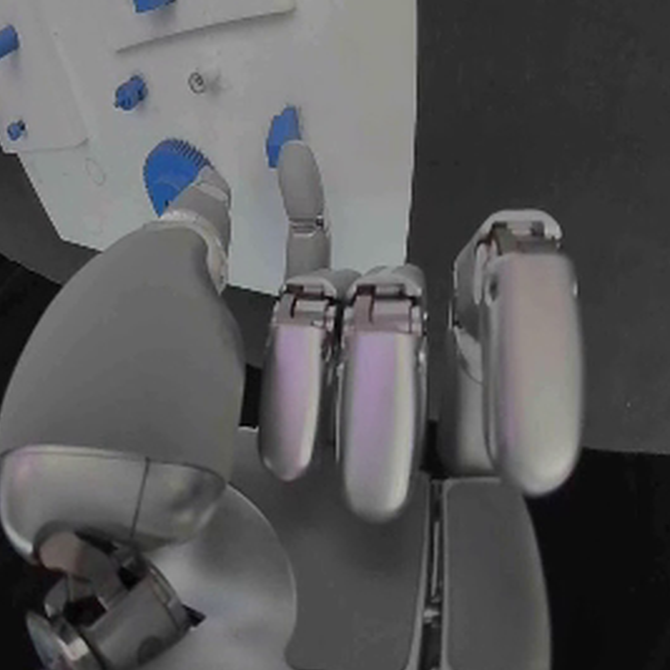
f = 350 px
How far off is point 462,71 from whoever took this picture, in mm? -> Around 124 mm.
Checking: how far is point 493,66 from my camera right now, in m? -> I'd estimate 0.120 m.
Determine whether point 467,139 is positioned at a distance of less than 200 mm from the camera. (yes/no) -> Yes.
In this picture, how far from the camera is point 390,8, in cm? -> 10.9 cm or so.
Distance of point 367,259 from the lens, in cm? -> Roughly 20.2 cm.
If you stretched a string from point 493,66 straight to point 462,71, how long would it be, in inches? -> approx 0.5 in
